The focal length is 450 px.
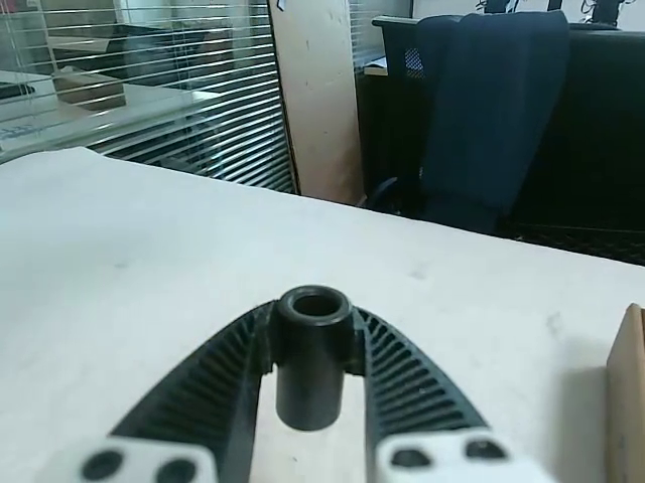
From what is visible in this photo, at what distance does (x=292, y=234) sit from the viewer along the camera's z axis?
0.462m

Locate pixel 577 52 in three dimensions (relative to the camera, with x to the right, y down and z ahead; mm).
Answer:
(241, -186, 447)

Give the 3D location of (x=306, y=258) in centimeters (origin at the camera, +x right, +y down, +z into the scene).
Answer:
(-2.4, 1.5, 42.1)

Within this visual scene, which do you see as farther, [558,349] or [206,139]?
[206,139]

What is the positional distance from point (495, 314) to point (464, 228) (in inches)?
7.29

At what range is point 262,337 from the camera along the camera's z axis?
0.121 metres

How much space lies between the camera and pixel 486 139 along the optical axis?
1.554 ft

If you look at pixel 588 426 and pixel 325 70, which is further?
pixel 325 70

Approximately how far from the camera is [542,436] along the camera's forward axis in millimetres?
254

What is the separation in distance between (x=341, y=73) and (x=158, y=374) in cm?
141.8

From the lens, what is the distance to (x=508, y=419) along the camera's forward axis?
0.866 feet

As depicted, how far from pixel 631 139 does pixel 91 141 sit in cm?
88.3

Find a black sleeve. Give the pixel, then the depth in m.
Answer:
(310, 363), 0.124 m

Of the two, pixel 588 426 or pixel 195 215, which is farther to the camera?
pixel 195 215

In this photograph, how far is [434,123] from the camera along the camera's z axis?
0.505 meters

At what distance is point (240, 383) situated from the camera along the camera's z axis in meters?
0.097

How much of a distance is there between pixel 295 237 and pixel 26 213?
0.303 meters

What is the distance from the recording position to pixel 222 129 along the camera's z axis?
116.1cm
